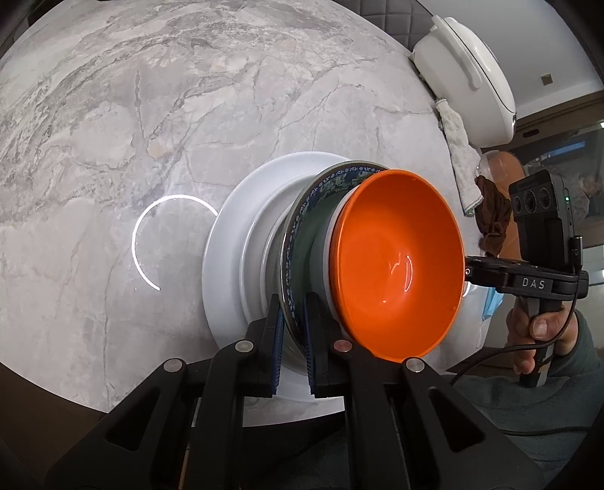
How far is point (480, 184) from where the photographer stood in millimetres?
403

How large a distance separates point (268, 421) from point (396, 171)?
0.23m

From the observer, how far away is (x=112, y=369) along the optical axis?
0.393 ft

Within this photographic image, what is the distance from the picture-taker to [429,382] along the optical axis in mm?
54

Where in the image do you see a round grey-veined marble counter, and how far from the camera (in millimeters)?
[158,112], 159 millimeters

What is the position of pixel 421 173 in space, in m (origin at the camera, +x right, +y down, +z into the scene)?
(0.194, -0.107, 0.311)

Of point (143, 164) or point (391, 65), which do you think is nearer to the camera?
point (143, 164)

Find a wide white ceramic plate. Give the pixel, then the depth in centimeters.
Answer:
[226, 241], 15.4 centimeters

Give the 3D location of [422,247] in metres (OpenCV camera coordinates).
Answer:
(0.095, 0.004, 0.157)

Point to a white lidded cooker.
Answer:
(468, 68)

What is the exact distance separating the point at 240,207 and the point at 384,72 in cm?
39.2

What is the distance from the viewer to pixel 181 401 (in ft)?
0.18

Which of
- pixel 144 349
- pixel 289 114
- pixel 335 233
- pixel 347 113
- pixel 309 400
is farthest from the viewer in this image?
pixel 347 113

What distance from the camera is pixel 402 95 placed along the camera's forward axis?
33.5cm

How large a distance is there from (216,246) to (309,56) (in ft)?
0.94

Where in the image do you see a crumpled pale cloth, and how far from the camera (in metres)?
[458,150], 0.362 metres

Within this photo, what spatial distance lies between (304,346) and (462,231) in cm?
40.0

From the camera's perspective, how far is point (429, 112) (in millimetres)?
380

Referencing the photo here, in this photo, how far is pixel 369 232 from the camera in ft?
0.49

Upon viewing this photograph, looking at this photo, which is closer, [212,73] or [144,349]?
[144,349]

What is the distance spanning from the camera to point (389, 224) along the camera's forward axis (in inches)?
6.07
